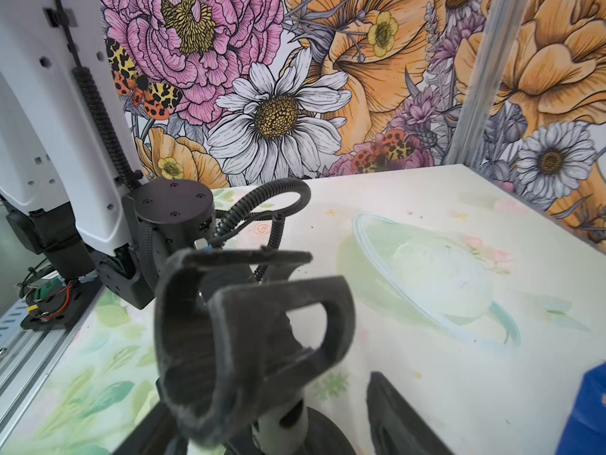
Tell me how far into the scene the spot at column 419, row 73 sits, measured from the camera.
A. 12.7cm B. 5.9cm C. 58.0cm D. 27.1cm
C
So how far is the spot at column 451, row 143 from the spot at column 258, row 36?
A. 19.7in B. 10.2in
A
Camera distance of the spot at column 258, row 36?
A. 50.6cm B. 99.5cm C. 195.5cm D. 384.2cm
A
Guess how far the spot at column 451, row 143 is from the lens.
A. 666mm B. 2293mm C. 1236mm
A
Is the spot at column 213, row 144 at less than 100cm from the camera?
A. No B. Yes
B
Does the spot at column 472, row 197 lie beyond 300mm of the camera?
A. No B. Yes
B
